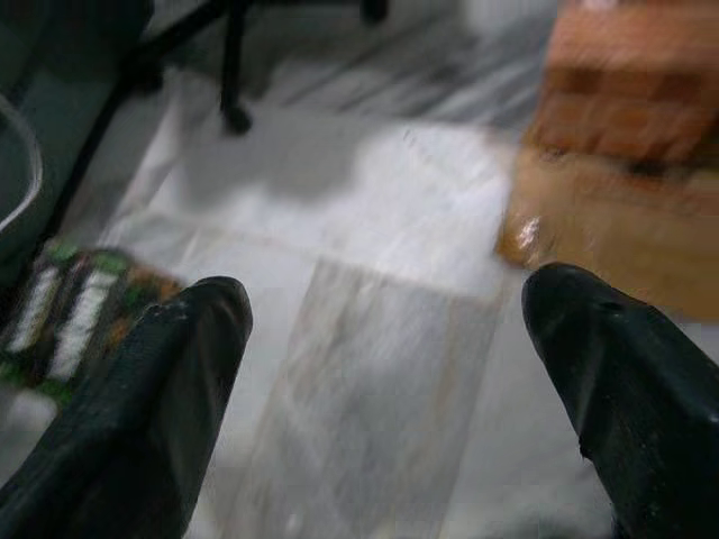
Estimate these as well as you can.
How much extra depth does the spot at pixel x=288, y=73 have over the floor near x=371, y=336?

around 22.1 centimeters

what depth is the spot at pixel x=445, y=518 at

around 61.6 centimeters

depth of the spot at pixel x=137, y=248

around 92.9 centimeters

